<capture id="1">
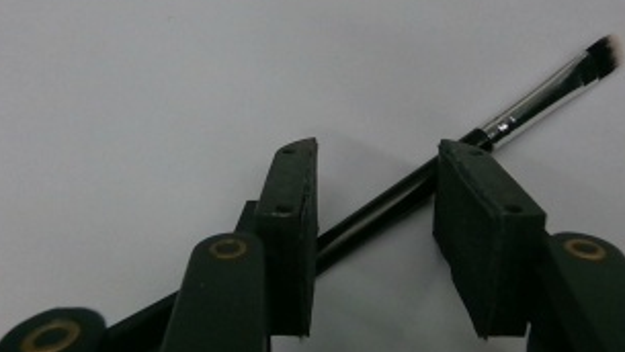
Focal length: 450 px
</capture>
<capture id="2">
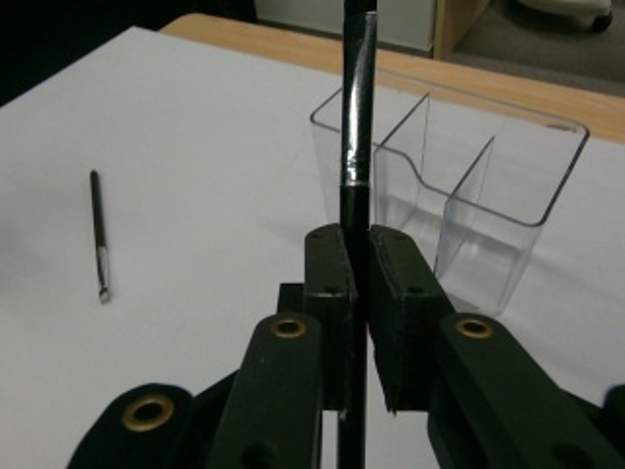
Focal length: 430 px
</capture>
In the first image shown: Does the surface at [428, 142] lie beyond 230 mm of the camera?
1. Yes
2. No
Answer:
2. No
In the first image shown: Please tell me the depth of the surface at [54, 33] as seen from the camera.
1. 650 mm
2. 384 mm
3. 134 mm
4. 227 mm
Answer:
3. 134 mm
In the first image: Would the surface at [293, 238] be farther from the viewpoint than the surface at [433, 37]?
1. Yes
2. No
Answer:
2. No
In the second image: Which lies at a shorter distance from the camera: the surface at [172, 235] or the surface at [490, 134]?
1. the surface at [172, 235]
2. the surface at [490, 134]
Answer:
2. the surface at [490, 134]
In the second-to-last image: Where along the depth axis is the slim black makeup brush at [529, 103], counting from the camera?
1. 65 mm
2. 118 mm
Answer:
2. 118 mm
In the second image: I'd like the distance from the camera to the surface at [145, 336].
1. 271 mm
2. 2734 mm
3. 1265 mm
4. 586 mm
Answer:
1. 271 mm
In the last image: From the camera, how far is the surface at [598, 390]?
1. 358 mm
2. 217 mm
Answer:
2. 217 mm
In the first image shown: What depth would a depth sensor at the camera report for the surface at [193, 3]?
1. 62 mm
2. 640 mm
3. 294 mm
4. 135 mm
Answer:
4. 135 mm
